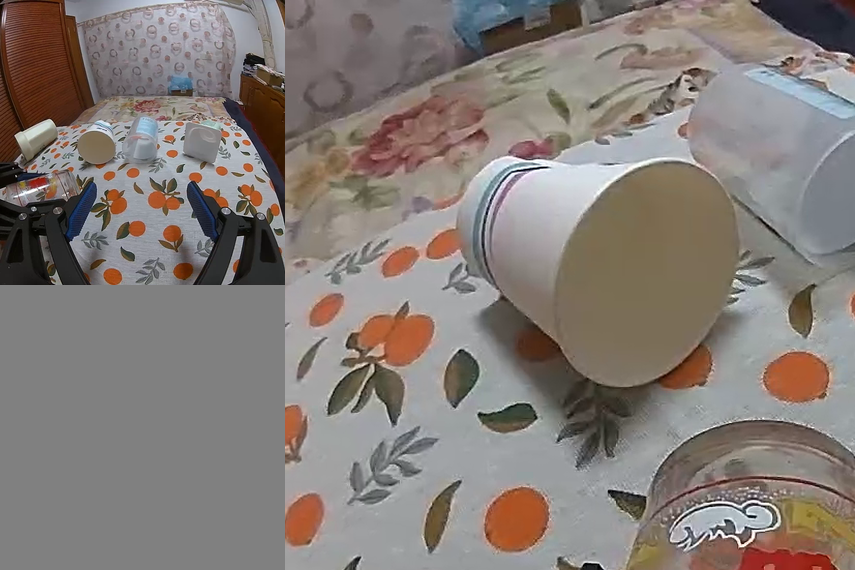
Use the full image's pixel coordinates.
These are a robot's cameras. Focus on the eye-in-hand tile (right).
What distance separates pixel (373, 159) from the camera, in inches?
I'd estimate 44.1 inches.
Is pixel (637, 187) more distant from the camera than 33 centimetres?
No
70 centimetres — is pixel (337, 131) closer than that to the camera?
No
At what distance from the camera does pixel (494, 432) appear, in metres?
Around 0.208 metres.
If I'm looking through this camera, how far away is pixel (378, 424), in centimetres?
Roughly 22.8 centimetres from the viewpoint.
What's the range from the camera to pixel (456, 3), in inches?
73.4 inches from the camera.
